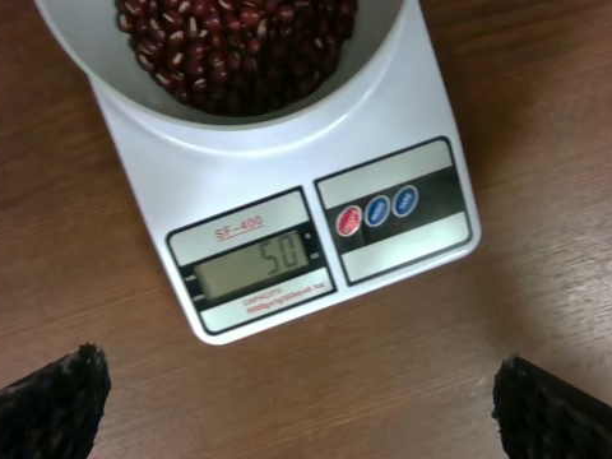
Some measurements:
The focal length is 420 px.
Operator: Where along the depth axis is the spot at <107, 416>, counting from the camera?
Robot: 22.1 cm
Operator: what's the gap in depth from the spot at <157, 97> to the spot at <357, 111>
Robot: 3.6 cm
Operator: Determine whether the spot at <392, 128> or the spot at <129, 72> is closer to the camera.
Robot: the spot at <129, 72>
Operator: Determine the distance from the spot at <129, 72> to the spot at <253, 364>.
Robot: 15.3 cm
